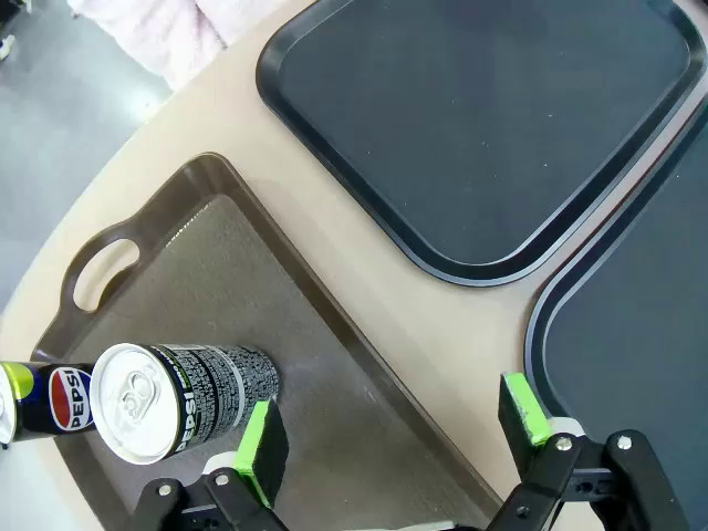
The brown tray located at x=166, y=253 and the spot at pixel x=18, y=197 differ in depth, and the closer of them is the brown tray located at x=166, y=253.
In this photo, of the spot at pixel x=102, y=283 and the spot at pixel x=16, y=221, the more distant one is the spot at pixel x=16, y=221.
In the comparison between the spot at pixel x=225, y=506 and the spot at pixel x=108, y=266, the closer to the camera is the spot at pixel x=225, y=506.
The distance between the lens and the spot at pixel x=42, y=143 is 120.0 centimeters.
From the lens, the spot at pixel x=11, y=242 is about 118.1 centimeters away.
